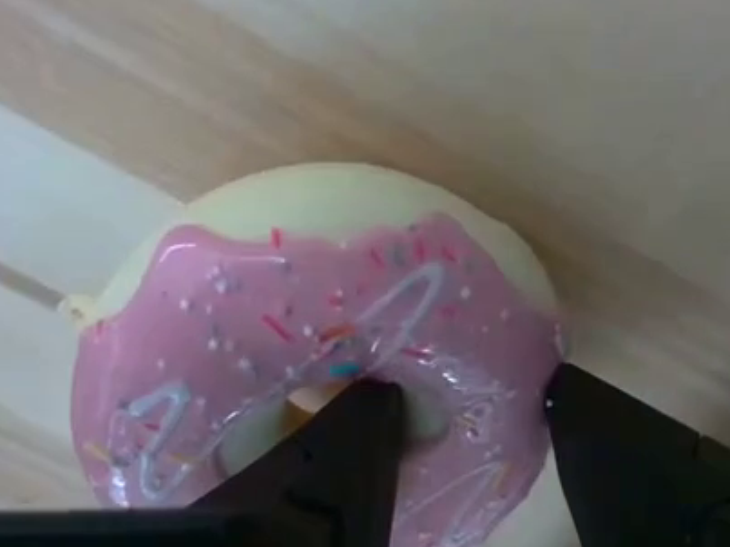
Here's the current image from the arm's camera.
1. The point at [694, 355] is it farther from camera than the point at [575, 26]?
Yes.
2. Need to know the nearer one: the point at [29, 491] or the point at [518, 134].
The point at [518, 134].
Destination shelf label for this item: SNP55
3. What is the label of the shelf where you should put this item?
Shelf label SNP55
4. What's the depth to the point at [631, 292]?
~10.8 cm.
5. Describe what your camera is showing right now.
My dark gripper fingers are around one side of a pink-iced toy-like donut with sprinkles and white squiggles, over a pale wood-grain surface.
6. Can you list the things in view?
I can see a donut with pink icing and sprinkles, a pale wood-look surface, and dark gripper fingers.
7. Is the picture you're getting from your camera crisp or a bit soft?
A bit soft and blurry
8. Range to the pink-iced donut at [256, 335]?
~8.9 cm.
